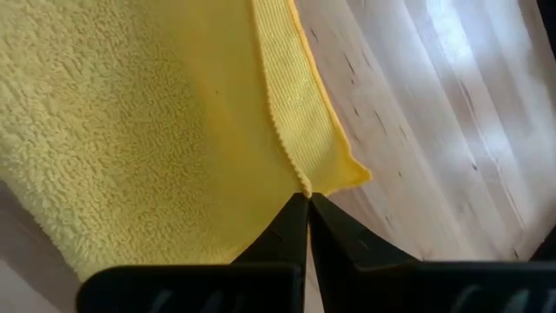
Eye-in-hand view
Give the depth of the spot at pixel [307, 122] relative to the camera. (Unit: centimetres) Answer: 16.1 cm
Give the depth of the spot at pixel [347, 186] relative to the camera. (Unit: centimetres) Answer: 17.4 cm
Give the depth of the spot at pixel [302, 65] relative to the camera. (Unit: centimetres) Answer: 16.0 cm
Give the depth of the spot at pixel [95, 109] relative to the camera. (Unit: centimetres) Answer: 12.8 cm
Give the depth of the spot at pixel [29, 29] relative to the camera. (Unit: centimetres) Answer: 11.7 cm
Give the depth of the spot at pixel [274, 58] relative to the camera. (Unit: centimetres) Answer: 15.1 cm
